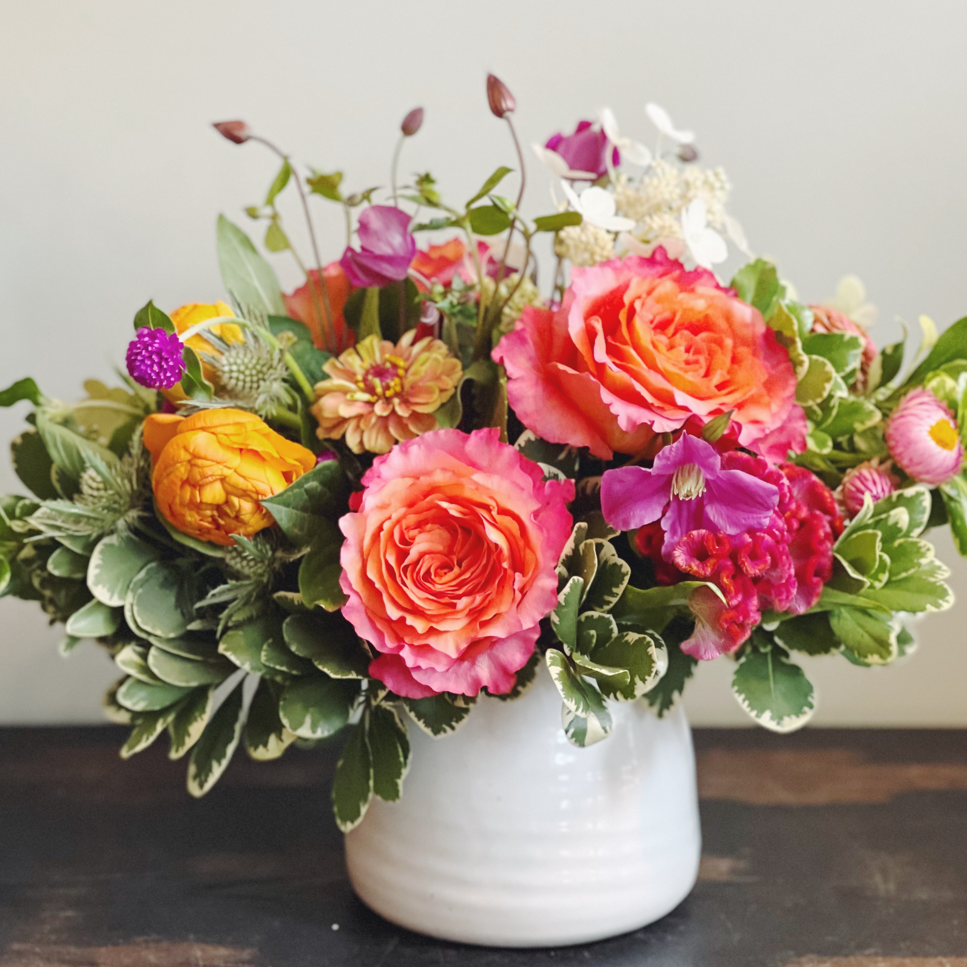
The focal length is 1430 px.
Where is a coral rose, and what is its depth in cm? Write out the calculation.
Location: (644, 358)
Edges: (499, 361), (786, 358)
Span in pixels = √((786 − 499)² + (361 − 358)²) = 287 px
Real span ≈ 11.3 cm
Depth = focal length × real span / span in pixels = 1430 × 11.3 / 287 = 56.3 cm
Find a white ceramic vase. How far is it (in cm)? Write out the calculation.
Location: (535, 827)
Edges: (346, 862), (697, 798)
Span in pixels = √((697 − 346)² + (862 − 798)²) = 357 px
Real span ≈ 15.3 cm
Depth = focal length × real span / span in pixels = 1430 × 15.3 / 357 = 61.3 cm
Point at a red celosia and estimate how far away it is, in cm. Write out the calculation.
Location: (755, 558)
Edges: (682, 645), (827, 486)
Span in pixels = √((827 − 682)² + (645 − 486)²) = 215 px
Real span ≈ 8.2 cm
Depth = focal length × real span / span in pixels = 1430 × 8.2 / 215 = 54.5 cm
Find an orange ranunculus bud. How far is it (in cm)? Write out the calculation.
Location: (221, 471)
Edges: (155, 467), (309, 469)
Span in pixels = √((309 − 155)² + (469 − 467)²) = 154 px
Real span ≈ 6.0 cm
Depth = focal length × real span / span in pixels = 1430 × 6.0 / 154 = 55.7 cm
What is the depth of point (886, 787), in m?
0.800
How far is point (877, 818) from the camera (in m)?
0.759
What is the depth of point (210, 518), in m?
0.561
